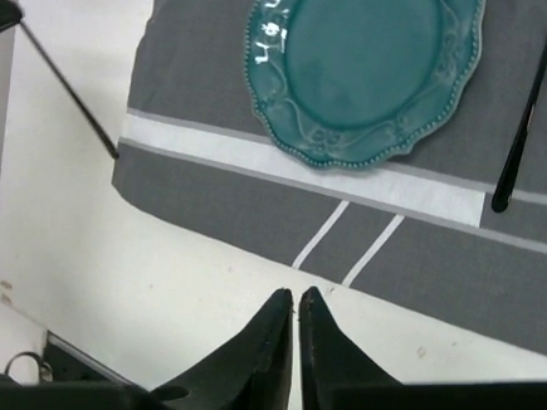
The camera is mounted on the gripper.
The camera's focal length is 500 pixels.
**Which one's further back, point column 3, row 160 or the spoon at pixel column 516, row 160?**
Point column 3, row 160 is the more distant one.

**Depth-wise, which is further back, point column 477, row 322 or point column 128, row 237?**
Point column 128, row 237 lies farther out.

**So which is further, point column 311, row 201 or point column 211, row 337?**
Point column 211, row 337 sits farther back.

**Which is the far one, point column 216, row 111 or point column 86, row 179?**
That would be point column 86, row 179.

